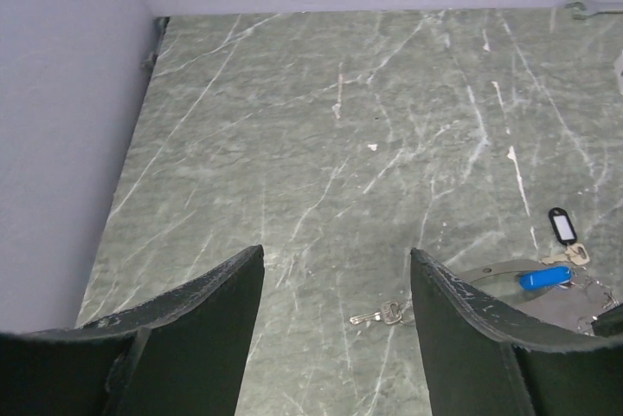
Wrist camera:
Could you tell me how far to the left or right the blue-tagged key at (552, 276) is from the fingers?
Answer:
21.7 cm right
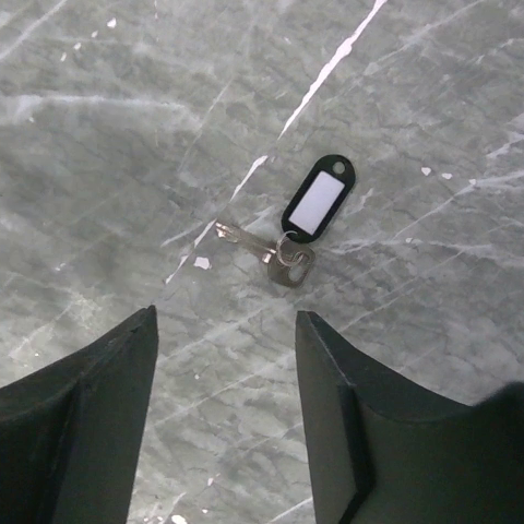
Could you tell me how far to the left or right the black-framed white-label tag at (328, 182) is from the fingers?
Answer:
4.6 cm right
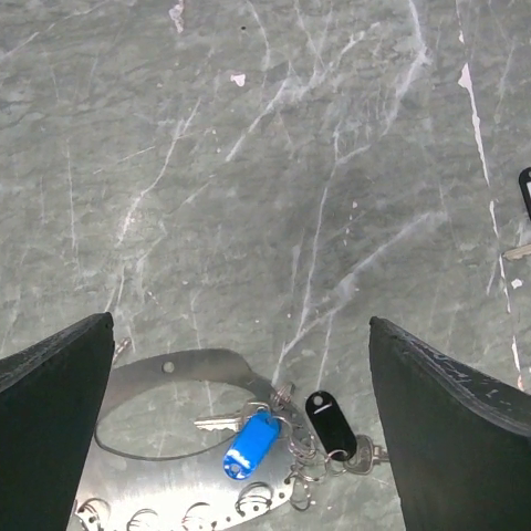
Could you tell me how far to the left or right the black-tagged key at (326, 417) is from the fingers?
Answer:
5.2 cm right
